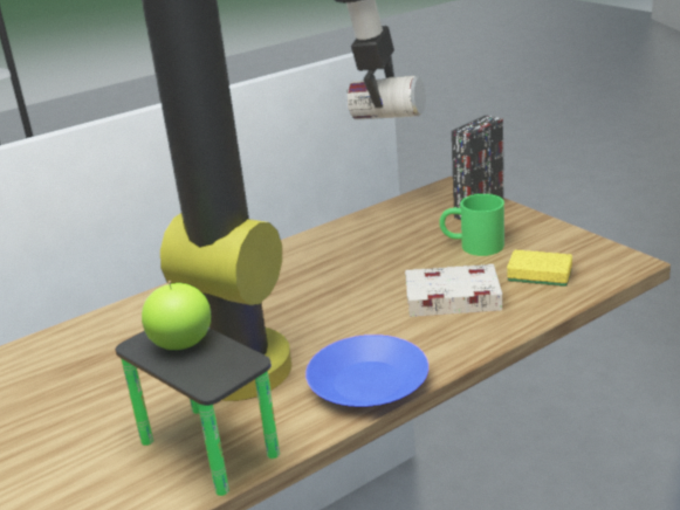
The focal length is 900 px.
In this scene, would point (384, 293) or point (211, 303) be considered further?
point (384, 293)

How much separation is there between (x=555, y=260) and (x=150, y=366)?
672 millimetres

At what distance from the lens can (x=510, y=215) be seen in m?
1.611

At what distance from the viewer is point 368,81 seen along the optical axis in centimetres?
144.3

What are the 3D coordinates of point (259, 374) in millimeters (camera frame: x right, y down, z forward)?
(-89, 133, 1002)

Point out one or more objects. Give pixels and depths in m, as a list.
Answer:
- plate (366,370): 1.216 m
- mug (478,225): 1.460 m
- box (453,290): 1.333 m

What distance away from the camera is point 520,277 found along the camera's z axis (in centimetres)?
139.1

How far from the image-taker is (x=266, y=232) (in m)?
1.139

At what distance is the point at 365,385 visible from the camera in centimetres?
118.5

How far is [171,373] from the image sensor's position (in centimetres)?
101.1

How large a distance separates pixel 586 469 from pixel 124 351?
1504mm

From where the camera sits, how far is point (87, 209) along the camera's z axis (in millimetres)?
1577

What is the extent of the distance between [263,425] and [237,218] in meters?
0.252

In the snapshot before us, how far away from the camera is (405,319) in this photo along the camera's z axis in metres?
1.329

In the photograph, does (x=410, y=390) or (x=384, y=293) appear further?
(x=384, y=293)

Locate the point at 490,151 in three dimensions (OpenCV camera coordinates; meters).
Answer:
(0.266, -0.182, 1.576)

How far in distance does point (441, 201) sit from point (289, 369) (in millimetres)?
591
